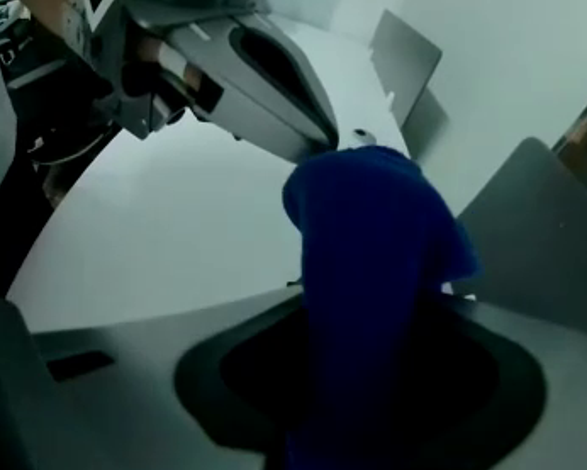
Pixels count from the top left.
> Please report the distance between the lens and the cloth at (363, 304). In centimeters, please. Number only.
6.7
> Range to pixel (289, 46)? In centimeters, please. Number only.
13.6
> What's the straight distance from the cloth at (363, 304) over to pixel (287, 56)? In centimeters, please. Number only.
14.4
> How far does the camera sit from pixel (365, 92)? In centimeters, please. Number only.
69.6
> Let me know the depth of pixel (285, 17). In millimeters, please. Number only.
1054
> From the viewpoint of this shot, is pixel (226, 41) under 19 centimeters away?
Yes
